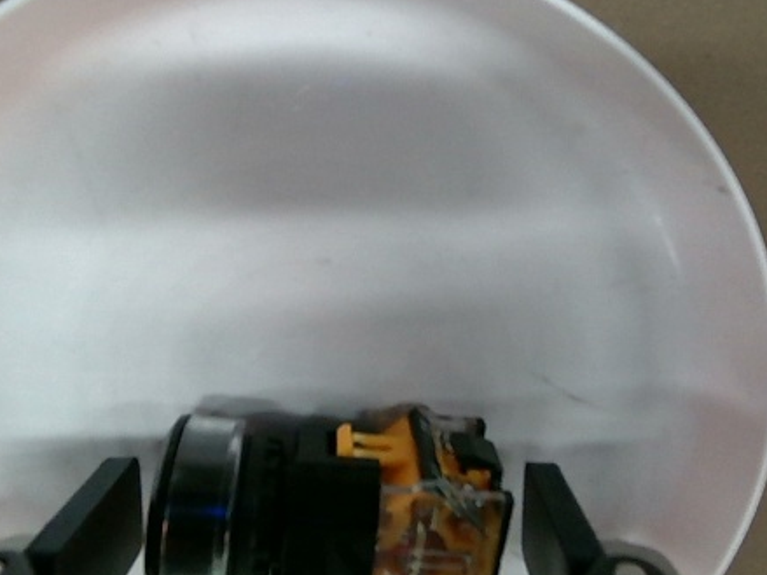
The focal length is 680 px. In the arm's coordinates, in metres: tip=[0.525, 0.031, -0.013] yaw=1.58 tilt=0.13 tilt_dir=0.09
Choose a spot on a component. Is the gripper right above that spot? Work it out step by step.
Component: at (373, 516)
Spot straight below the gripper: (338, 481)
Error right in the image ≈ 0.008 m
Error up in the image ≈ 0.016 m (measured parallel to the ground, though from here the point appears below the landing spot)
Image right, in the arm's axes = (cos(yaw), sin(yaw)) = (cos(1.58), sin(1.58)) = (-0.009, 1.000)
Image up, in the arm's axes = (-sin(yaw), cos(yaw)) = (-1.000, -0.009)
Move = error right × image right + error up × image up = 0.008 × (-0.009, 1.000) + 0.016 × (-1.000, -0.009) = (-0.016, 0.008) m
New position = tip + move = (0.525, 0.031) + (-0.016, 0.008) = (0.509, 0.039) m
Length of the move = √((-0.016)² + 0.008²) = 0.018 m
Lined up (within 0.02 m)? 0.018 < 0.02, so yes
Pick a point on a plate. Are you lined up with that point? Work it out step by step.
Plate: at (292, 166)
Spot straight below the gripper: (338, 481)
Error right in the image ≈ -0.006 m
Error up in the image ≈ 0.078 m
Image right, in the arm's axes = (cos(yaw), sin(yaw)) = (cos(1.58), sin(1.58)) = (-0.009, 1.000)
Image up, in the arm's axes = (-sin(yaw), cos(yaw)) = (-1.000, -0.009)
Move = error right × image right + error up × image up = -0.006 × (-0.009, 1.000) + 0.078 × (-1.000, -0.009) = (-0.078, -0.007) m
New position = tip + move = (0.525, 0.031) + (-0.078, -0.007) = (0.447, 0.024) m
Length of the move = √((-0.078)² + (-0.007)²) = 0.078 m
Lined up (within 0.02 m)? 0.078 ≥ 0.02, so no
